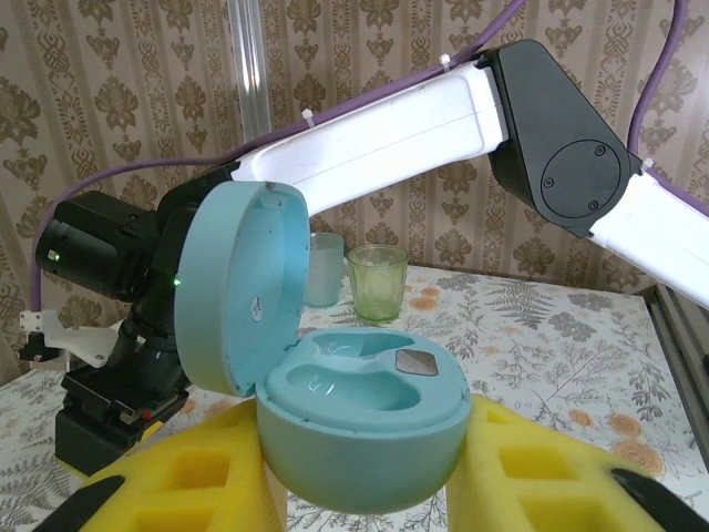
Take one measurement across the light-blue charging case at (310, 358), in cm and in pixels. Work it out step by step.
Physical size ≈ 5.8 cm
Edge pixels: (189, 230), (435, 491)
Size in pixels = √((435 − 189)² + (491 − 230)²) = 359 px
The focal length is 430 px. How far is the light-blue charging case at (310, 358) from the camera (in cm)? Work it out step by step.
Distance = focal length × physical size / size in pixels = 430 × 5.8 / 359 = 6.9 cm
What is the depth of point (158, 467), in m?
0.064
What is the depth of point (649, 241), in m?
0.307
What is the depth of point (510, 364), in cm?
50.4
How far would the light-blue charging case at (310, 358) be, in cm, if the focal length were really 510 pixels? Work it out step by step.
Distance = focal length × physical size / size in pixels = 510 × 5.8 / 359 = 8.2 cm
